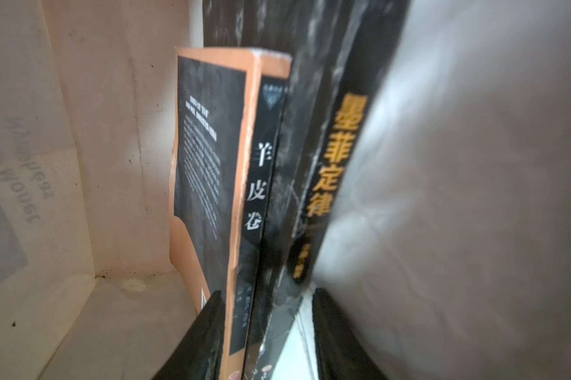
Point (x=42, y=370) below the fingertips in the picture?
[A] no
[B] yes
B
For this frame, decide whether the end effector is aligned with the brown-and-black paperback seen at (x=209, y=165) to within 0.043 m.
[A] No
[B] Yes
A
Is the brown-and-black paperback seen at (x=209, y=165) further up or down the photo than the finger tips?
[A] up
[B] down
A
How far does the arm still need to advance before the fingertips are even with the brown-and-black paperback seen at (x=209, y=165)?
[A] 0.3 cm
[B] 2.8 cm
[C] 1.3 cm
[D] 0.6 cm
B
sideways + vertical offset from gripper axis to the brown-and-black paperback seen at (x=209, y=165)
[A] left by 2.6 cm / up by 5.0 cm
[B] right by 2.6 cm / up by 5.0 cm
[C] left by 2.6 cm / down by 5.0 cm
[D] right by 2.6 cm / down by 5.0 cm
A
